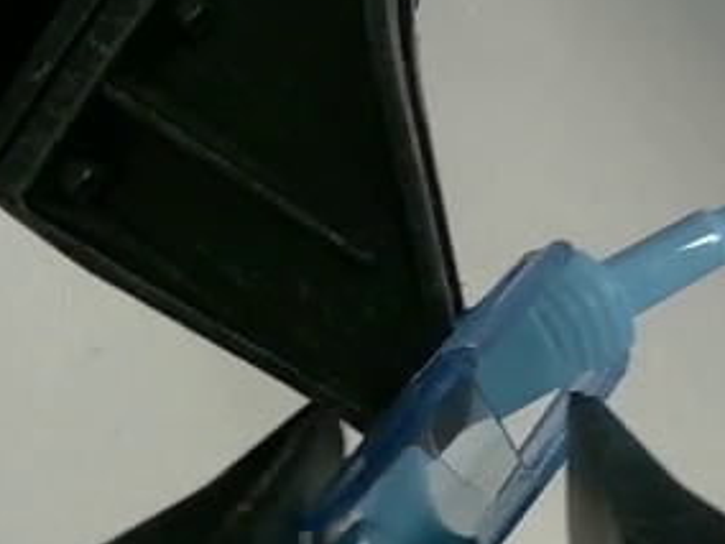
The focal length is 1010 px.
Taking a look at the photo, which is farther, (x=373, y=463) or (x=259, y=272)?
(x=259, y=272)

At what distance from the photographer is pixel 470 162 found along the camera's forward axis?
51.4 cm

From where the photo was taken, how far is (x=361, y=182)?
0.531 ft

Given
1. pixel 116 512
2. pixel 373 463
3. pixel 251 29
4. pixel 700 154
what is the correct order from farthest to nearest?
pixel 700 154 > pixel 116 512 > pixel 251 29 > pixel 373 463

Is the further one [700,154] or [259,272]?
[700,154]

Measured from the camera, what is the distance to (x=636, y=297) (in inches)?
6.29

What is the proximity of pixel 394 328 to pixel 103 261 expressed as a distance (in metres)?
0.046

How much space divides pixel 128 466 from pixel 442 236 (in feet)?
0.902

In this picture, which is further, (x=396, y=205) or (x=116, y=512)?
(x=116, y=512)

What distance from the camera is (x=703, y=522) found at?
0.093 meters

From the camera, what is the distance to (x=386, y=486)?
12.6 centimetres

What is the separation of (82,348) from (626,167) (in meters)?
0.294

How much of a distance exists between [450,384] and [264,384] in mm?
301

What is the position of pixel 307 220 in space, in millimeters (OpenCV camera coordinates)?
(-8, -8, 161)

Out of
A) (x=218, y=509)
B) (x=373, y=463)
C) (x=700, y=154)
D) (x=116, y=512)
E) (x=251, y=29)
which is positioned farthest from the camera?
(x=700, y=154)

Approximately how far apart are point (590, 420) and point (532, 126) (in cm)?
42.1

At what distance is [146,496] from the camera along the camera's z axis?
406mm

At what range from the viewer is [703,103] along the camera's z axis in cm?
57.5

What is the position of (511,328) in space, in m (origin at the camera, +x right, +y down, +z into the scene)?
(0.022, 0.008, 0.146)

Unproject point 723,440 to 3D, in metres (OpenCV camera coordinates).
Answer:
(0.179, 0.084, 0.480)

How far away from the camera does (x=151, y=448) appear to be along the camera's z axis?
41.4 cm

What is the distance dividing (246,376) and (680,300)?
228 mm

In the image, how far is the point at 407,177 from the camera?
0.525ft
